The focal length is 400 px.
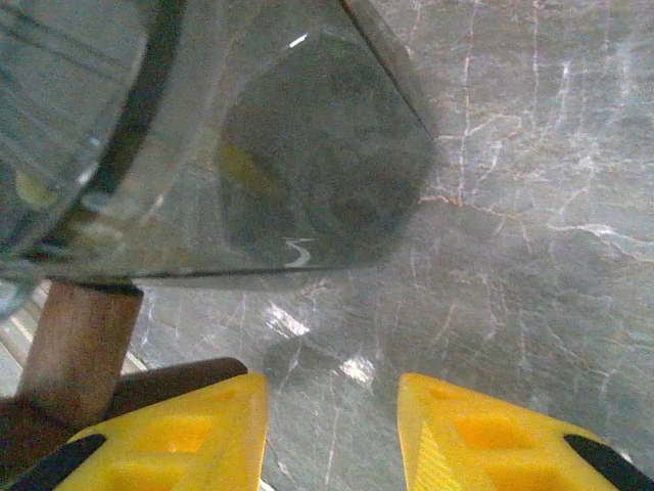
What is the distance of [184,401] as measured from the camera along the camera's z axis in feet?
0.25

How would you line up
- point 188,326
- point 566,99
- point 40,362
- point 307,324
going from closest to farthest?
point 40,362
point 566,99
point 307,324
point 188,326

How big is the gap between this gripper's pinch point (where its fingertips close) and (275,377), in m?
0.06

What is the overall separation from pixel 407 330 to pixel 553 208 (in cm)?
5.4

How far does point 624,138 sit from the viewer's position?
101 millimetres

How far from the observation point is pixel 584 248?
0.10 metres

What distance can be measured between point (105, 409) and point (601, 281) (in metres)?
0.12

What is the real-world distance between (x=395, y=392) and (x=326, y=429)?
0.03 meters

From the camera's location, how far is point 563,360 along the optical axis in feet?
0.34

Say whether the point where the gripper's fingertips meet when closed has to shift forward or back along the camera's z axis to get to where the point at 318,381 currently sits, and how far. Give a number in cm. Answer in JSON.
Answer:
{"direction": "forward", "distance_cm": 4.3}

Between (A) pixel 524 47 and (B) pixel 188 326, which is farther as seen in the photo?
(B) pixel 188 326

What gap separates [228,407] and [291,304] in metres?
0.07

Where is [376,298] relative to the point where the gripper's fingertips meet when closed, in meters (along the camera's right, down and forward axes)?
(0.014, -0.017, 0.035)

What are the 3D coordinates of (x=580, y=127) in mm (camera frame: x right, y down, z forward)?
(67, -31, 106)

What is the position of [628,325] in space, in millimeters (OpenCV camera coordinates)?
(74, 21, 98)

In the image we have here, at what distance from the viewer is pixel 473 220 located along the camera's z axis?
117mm

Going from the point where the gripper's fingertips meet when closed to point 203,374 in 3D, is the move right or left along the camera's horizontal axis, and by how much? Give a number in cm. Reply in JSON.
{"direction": "left", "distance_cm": 3.6}

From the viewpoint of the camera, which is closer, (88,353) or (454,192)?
(88,353)

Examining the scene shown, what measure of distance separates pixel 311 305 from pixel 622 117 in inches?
4.14

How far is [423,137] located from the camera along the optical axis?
124 millimetres

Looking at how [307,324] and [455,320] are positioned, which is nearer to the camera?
[455,320]

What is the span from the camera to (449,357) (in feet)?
0.38

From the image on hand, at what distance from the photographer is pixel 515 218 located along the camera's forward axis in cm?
11.2

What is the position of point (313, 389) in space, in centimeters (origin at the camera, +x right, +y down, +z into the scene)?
(-0.6, 5.0, 13.7)

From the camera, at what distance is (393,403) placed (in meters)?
0.12

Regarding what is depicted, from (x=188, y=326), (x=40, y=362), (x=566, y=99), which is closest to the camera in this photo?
(x=40, y=362)

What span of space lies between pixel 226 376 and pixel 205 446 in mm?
60
